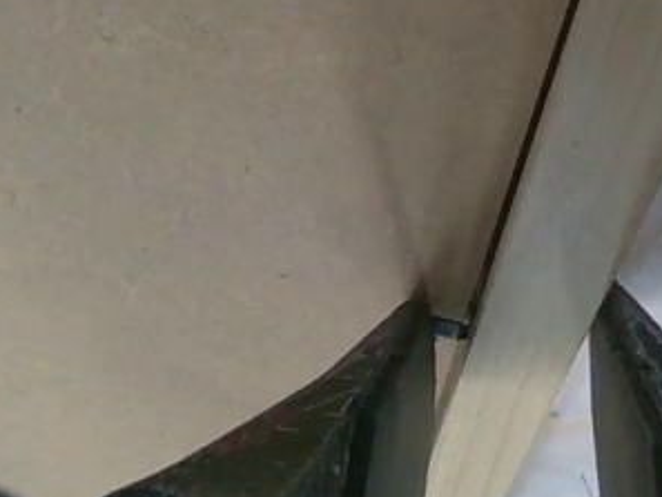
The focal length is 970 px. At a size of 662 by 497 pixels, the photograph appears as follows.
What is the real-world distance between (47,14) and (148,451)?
0.115 metres

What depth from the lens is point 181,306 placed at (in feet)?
0.554

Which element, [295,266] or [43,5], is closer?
[43,5]

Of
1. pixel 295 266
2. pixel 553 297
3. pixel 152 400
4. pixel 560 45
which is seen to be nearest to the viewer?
pixel 560 45

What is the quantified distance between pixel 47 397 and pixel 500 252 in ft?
0.362

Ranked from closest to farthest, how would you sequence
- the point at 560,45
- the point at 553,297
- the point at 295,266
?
the point at 560,45, the point at 553,297, the point at 295,266

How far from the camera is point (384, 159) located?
0.426ft

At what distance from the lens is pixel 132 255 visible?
16.0cm

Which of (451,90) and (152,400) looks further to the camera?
(152,400)

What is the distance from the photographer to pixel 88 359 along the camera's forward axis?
19.0 cm

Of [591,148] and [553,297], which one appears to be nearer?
[591,148]

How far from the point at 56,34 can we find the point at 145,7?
0.014 metres

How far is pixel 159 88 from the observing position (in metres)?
0.129

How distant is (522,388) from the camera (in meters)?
0.154

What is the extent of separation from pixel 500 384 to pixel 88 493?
0.392 ft

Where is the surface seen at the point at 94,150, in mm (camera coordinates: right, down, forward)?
(-32, -14, 142)

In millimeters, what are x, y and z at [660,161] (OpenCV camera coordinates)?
(38, -10, 108)

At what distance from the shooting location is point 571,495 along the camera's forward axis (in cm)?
20.6

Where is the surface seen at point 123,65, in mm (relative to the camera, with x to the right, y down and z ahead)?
(-25, -23, 127)

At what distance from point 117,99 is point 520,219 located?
0.055m

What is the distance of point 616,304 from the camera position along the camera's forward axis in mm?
126

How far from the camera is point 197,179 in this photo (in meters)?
0.142

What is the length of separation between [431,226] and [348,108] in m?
0.024
